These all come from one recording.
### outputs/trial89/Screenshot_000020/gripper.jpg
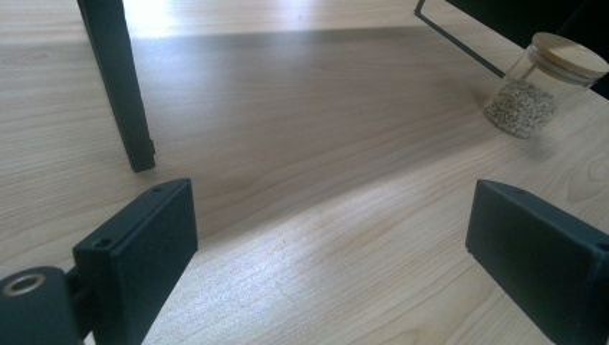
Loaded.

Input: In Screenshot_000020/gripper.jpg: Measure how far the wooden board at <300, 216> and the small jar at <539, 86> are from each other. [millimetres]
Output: 231
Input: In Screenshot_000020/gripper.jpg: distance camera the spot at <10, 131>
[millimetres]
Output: 177
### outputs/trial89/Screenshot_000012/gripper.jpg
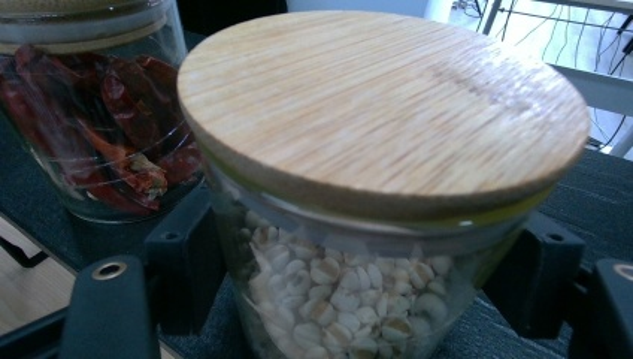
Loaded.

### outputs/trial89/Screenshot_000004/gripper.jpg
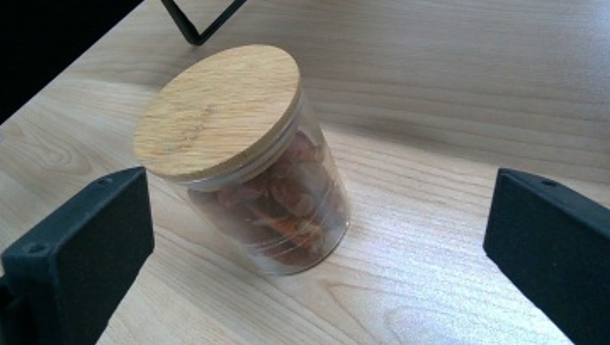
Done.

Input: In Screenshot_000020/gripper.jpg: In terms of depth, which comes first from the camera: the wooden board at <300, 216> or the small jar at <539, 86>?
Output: wooden board
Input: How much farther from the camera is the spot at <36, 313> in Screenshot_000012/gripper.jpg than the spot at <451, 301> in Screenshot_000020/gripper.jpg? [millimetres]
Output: 118
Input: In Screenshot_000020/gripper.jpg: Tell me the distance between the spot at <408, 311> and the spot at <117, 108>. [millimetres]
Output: 167
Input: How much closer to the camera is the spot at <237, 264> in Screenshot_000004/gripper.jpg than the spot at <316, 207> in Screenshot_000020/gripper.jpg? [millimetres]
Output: 31
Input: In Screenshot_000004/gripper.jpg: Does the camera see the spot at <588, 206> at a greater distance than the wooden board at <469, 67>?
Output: No
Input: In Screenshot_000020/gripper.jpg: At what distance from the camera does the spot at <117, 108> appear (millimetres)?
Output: 139
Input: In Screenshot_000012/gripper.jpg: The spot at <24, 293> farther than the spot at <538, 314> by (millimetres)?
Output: 221
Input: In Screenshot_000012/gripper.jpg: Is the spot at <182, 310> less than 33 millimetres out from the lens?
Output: No
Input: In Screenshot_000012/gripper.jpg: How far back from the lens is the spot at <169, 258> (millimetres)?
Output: 68
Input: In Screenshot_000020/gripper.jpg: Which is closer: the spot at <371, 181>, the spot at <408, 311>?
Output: spot at <408, 311>
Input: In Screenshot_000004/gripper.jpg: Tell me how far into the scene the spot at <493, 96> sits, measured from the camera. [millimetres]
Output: 164
